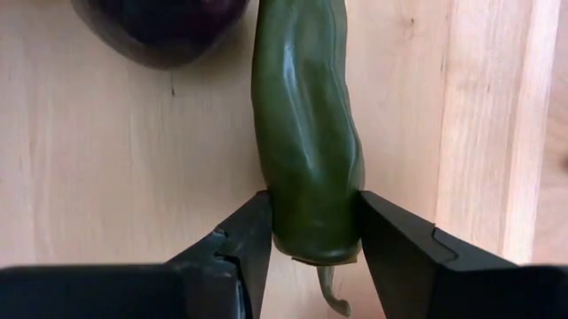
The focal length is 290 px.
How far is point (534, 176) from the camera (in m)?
0.125
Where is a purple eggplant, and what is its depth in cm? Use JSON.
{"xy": [162, 31], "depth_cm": 8.5}
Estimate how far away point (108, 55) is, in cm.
12.4
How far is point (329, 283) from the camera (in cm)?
12.5
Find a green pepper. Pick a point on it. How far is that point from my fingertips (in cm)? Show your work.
Where the fingertips would meet: pixel (311, 208), depth ≈ 10.9 cm
Green pepper: pixel (311, 153), depth ≈ 9.2 cm
Forward = object depth − fingertip depth = 9.2 − 10.9 = -1.7 cm
Right of the fingertips ≈ -0.2 cm
Down from the fingertips ≈ -2.0 cm
Total distance = √(forward² + right² + down²) = √((-1.7)² + (-0.2)² + (-2.0)²) = 2.6 cm
